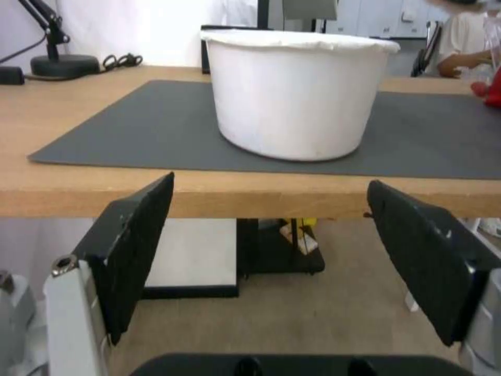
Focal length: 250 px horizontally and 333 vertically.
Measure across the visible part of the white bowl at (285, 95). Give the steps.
Physical span ≈ 17.9 cm
Opposite edges: (213, 91), (373, 100)
Apparent span = √((373 − 213)² + (100 − 91)²) = 160 px
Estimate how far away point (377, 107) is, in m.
0.49
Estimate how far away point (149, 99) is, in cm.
47.9
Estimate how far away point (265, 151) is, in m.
0.28
